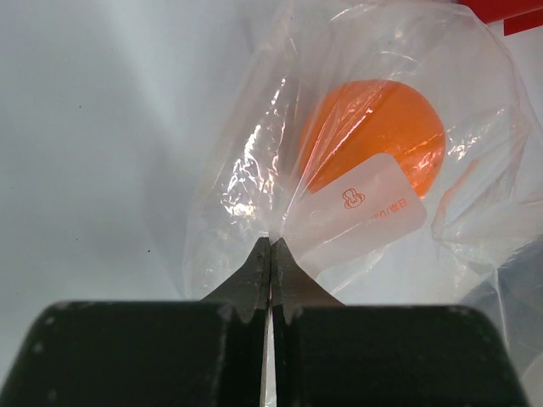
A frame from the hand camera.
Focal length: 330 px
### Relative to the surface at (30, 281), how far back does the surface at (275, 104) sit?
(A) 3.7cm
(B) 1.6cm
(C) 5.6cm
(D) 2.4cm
A

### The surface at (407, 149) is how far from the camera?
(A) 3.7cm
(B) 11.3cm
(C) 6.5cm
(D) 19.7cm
D

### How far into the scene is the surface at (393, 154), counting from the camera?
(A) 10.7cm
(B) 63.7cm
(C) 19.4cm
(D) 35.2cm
C

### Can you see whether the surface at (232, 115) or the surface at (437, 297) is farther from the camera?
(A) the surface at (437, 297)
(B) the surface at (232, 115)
A

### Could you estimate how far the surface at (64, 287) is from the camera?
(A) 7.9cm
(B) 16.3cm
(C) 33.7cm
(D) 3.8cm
B

